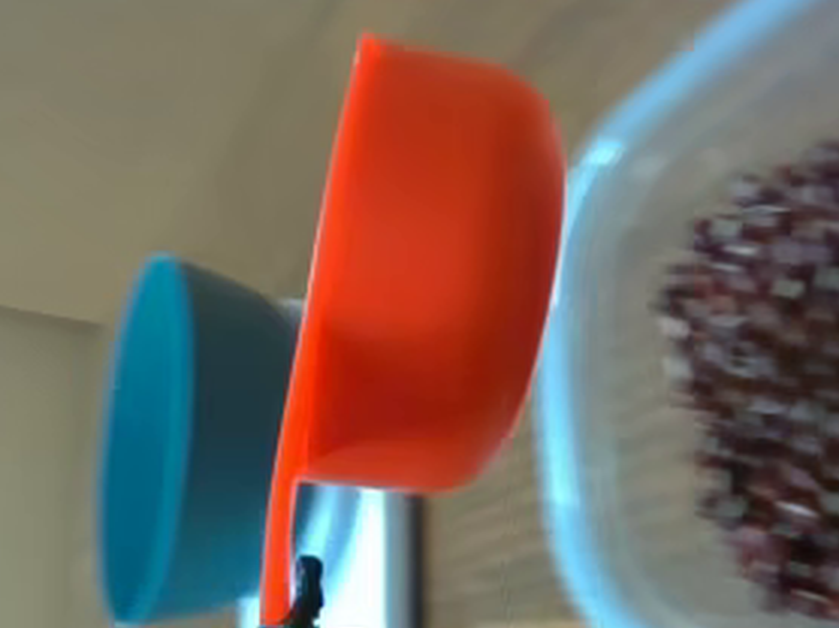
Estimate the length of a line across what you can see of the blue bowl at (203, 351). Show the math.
Actual span ≈ 14.0 cm
Edges: (162, 616), (215, 276)
Span in the image = √((215 − 162)² + (616 − 276)²) = 344 px
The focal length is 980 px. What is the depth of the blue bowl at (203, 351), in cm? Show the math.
Distance = focal length × actual span / span in the image = 980 × 14.0 / 344 = 39.9 cm
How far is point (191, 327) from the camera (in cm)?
37.9
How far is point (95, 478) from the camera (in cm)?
110.1
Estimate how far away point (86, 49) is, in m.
0.663
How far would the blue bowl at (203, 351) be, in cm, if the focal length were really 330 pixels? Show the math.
Distance = focal length × actual span / span in the image = 330 × 14.0 / 344 = 13.4 cm
